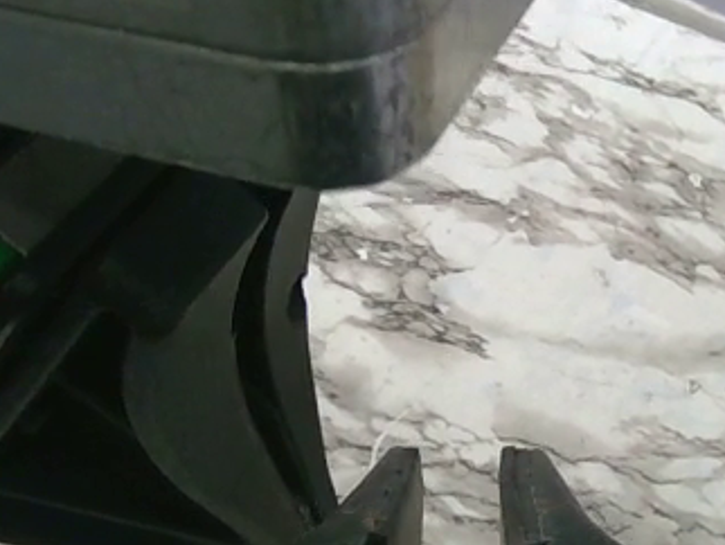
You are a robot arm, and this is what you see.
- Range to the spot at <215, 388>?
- The camera is separated from the spot at <215, 388> by 12.9 cm.
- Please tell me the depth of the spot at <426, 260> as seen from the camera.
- The estimated depth of the spot at <426, 260> from the camera is 47.5 cm.
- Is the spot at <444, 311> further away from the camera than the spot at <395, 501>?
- yes
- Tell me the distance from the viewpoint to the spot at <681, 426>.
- Along the camera's viewing axis, the spot at <681, 426> is 40.2 cm out.
